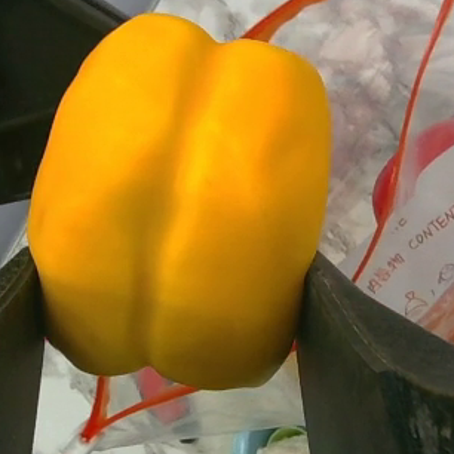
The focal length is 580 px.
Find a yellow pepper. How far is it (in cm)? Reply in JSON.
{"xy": [183, 189], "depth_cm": 11.4}
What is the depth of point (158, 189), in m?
0.114
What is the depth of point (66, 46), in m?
0.165
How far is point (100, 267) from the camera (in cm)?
11.6
